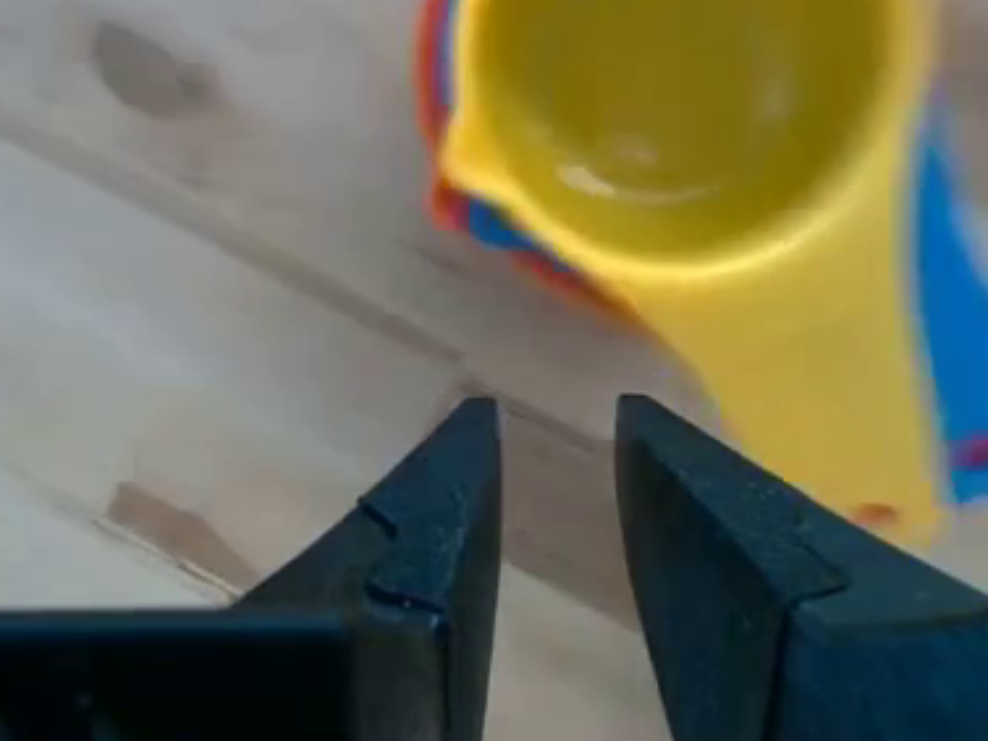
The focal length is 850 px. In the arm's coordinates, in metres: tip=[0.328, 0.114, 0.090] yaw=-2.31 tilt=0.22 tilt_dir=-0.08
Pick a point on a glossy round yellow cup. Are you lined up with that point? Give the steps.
Glossy round yellow cup: at (693, 35)
Where the gripper would land: (584, 289)
Offset right in the picture ≈ 0.020 m
Offset up in the picture ≈ 0.056 m
Picture right, in the arm's axes = (cos(yaw), sin(yaw)) = (cos(-2.31), sin(-2.31)) = (-0.674, -0.739)
Picture up, in the arm's axes = (-sin(yaw), cos(yaw)) = (0.739, -0.674)
Move = offset right · picture right + offset up · picture up = 0.020 · (-0.674, -0.739) + 0.056 · (0.739, -0.674) = (0.028, -0.053) m
Target = tip + move = (0.328, 0.114) + (0.028, -0.053) = (0.356, 0.061) m
Length of the move = √(0.028² + (-0.053)²) = 0.060 m
Lined up (within 0.02 m)? 0.060 ≥ 0.02, so no
